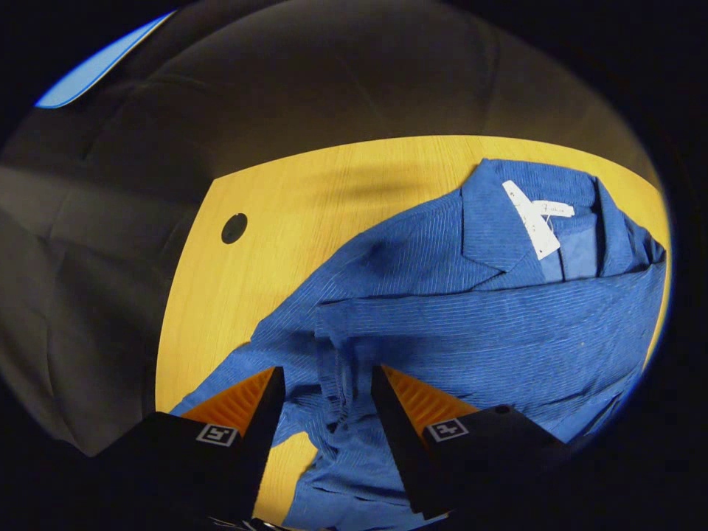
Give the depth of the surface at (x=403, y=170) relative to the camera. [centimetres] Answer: It's about 26 cm away.
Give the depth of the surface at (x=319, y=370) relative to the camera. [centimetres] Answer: It's about 19 cm away.
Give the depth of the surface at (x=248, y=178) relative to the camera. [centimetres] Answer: It's about 36 cm away.
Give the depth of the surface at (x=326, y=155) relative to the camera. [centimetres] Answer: It's about 31 cm away.
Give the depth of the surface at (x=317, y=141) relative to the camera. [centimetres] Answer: It's about 30 cm away.
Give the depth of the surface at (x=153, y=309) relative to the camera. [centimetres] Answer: It's about 50 cm away.
